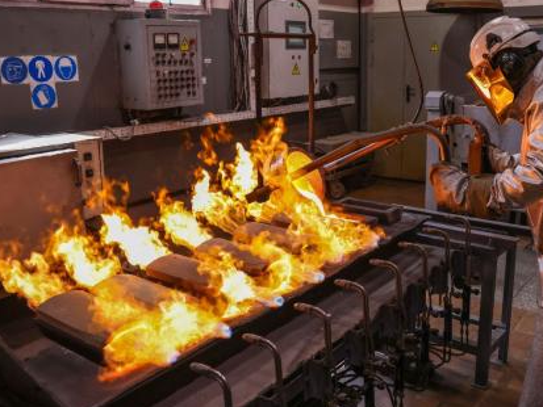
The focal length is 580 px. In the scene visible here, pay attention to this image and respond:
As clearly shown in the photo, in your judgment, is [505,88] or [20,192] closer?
[505,88]

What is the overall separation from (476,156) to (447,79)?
15.4ft

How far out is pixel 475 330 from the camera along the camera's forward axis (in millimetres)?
3594

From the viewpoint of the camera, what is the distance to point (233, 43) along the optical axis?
5491 mm

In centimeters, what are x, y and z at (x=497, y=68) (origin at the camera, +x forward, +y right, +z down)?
(214, 86, -51)

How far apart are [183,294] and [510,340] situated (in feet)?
7.89

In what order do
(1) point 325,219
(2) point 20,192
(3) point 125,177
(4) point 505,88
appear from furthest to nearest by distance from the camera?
(3) point 125,177
(2) point 20,192
(1) point 325,219
(4) point 505,88

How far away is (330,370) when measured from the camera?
6.05 feet

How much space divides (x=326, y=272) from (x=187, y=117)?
9.95 feet

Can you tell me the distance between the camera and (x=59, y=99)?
4243 mm

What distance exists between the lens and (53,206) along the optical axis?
3385 millimetres

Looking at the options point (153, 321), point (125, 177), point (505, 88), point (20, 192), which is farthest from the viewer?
point (125, 177)

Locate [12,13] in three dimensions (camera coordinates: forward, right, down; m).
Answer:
(3.87, -1.69, -1.25)

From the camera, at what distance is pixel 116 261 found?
2470mm

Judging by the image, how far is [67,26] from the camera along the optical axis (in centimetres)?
418

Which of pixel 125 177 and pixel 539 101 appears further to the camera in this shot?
pixel 125 177

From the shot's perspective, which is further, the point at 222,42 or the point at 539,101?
the point at 222,42

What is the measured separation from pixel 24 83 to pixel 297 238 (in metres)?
2.55

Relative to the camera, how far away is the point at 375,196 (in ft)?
21.8

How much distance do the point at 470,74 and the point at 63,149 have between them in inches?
91.4

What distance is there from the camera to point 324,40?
6.72 metres

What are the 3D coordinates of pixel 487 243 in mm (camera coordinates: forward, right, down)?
(2765, 1048, 195)

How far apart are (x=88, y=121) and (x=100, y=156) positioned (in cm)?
93
